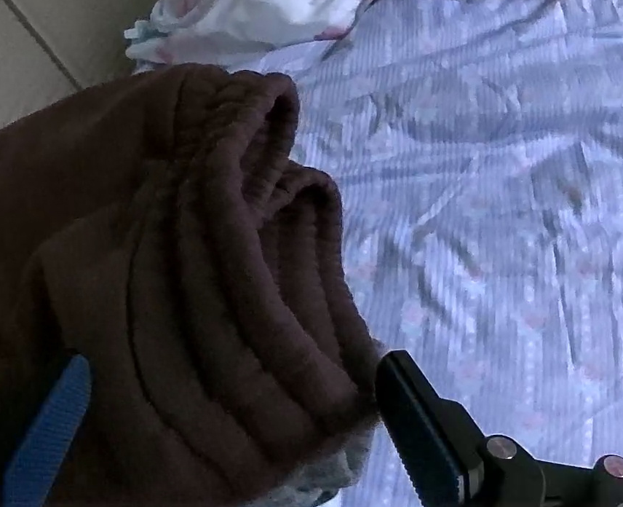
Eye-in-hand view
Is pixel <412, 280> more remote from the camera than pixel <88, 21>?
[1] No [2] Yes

1

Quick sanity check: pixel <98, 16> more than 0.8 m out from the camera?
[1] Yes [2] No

1

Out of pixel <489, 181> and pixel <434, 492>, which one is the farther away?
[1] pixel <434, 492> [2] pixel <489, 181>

2

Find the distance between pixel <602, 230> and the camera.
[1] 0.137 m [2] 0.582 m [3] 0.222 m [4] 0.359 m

4

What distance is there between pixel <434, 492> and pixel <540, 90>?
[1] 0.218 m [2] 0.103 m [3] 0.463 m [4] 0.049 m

3

